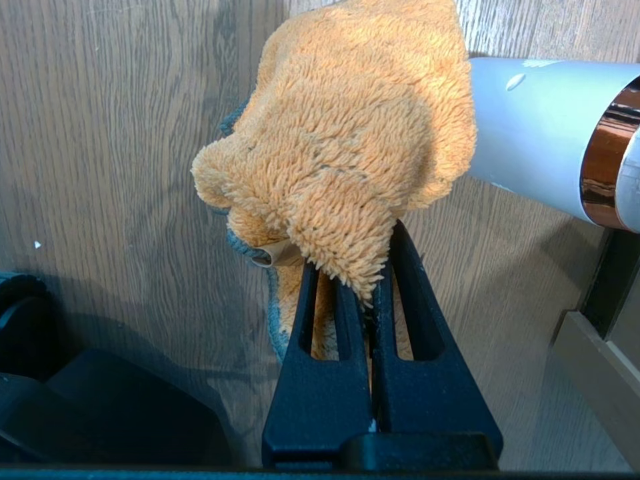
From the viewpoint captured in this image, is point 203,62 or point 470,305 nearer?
point 203,62

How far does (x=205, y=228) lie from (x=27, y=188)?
0.588ft

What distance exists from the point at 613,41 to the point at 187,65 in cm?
35.3

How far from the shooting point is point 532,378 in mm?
494

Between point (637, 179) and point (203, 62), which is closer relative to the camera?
point (637, 179)

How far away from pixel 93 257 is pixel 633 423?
21.03 inches

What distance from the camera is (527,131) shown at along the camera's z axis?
203mm

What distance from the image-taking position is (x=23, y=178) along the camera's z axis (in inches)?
16.41

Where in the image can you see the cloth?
(348, 134)

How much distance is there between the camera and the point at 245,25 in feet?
1.149

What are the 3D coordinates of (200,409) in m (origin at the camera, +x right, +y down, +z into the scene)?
(-0.140, 0.197, 0.499)

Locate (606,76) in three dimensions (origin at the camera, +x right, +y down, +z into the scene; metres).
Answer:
(0.124, -0.071, 0.183)

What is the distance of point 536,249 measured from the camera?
1.411 feet

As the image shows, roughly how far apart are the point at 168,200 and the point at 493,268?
0.335 m

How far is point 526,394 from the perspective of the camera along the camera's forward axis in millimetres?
505

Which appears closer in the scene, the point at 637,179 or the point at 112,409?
the point at 637,179

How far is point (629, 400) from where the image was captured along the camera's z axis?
36.8cm

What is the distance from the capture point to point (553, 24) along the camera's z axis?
13.44 inches
